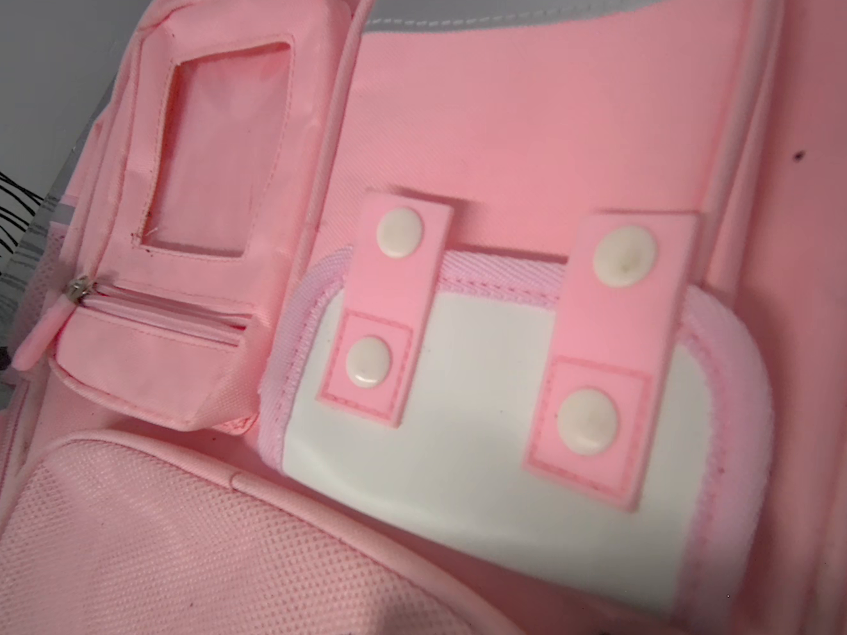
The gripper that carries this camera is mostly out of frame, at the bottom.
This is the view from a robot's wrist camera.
Q1. Quick one: lateral offset from the jaws to the pink backpack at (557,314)? (in centimetres) Count right as positive.
A1. 1.7

Q2. Tool tip moves 4 cm along its heading. Still short of the pink strap at (624,280) afterwards?
A2. no

Q3. How far forward must the end effector still travel before its fingertips draw level with the pink backpack? (in centimetres)
A3. 2.9

Q4. In the camera's picture, would you move the gripper up or down to point at the pink backpack?
A4. up

Q5. pointing line of jaws within 3.5 cm of the pink strap at (624,280)
A5. no

